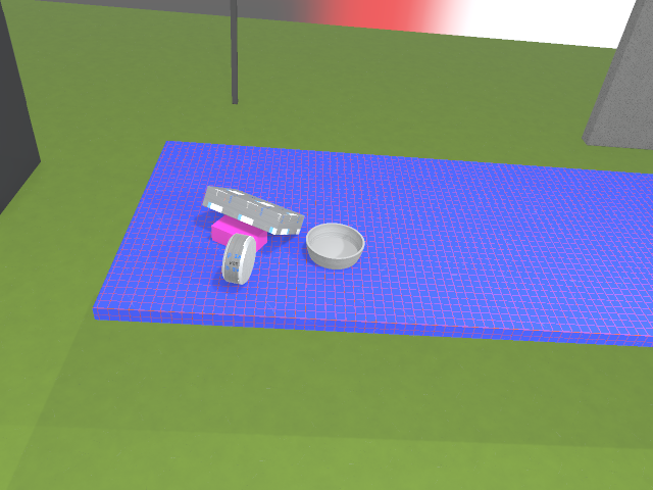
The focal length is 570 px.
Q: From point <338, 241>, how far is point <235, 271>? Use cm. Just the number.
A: 24.5
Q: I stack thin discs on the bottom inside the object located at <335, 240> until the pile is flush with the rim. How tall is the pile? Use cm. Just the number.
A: 2.7
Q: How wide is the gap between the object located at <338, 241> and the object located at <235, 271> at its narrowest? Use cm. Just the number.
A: 9.8
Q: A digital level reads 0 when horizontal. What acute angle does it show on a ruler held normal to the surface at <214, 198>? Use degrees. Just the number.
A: 31
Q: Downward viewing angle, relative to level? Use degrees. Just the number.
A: 38
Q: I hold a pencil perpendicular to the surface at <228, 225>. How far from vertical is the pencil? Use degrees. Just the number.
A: 0
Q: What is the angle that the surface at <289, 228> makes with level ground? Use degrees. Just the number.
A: 90
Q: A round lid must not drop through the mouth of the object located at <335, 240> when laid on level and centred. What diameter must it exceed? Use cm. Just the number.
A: 10.3
